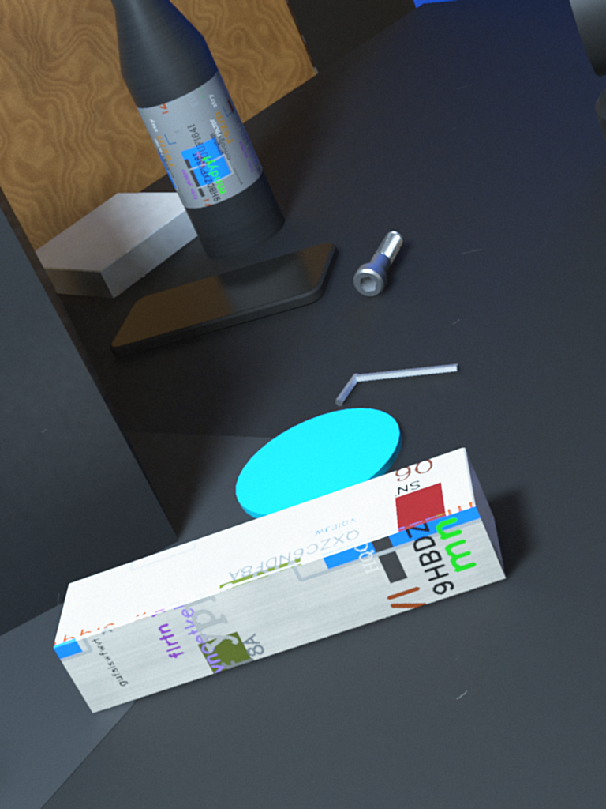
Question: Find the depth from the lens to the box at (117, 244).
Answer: 107.2 cm.

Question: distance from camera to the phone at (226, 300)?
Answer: 94.1 cm.

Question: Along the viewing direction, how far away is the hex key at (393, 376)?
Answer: 77.9 cm.

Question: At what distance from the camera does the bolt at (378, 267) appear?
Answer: 87.3 cm.

